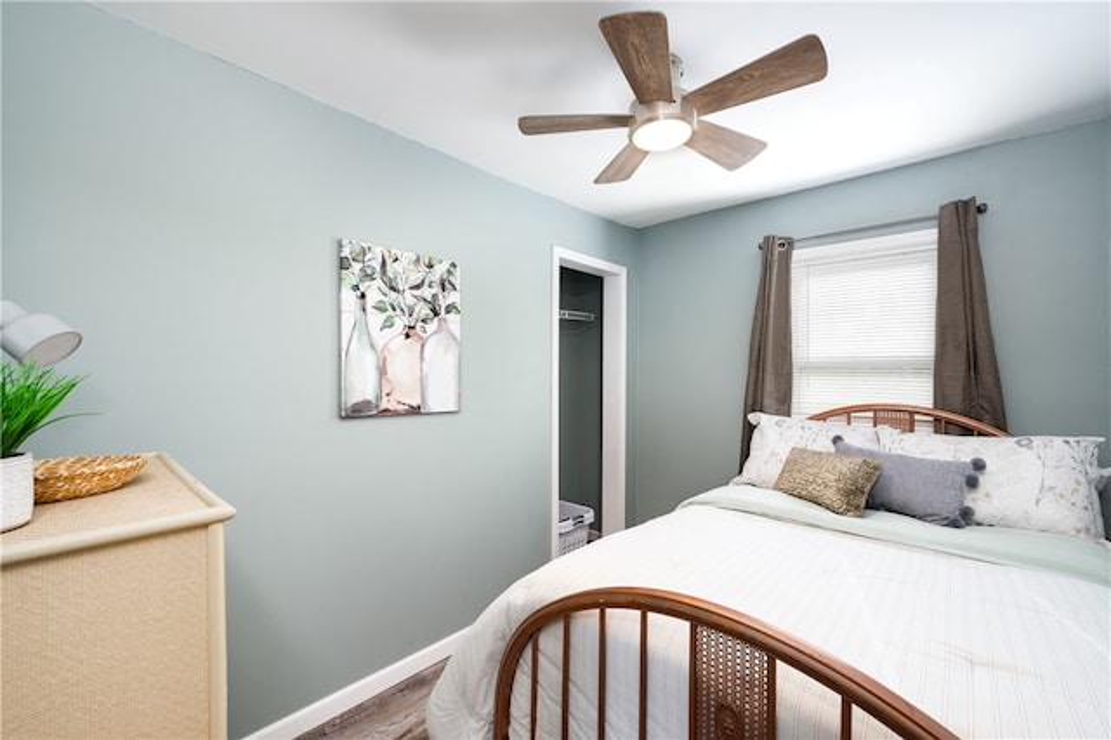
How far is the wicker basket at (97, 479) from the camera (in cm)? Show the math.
Edges: (33, 482), (144, 467)
Physical span: about 21.8 cm
Span in pixels = sqrt((144 - 33)^2 + (482 - 467)^2) = 112 px
Focal length: about 470 px
Distance from the camera = focal length * physical span / span in pixels = 470 * 21.8 / 112 = 91.5 cm
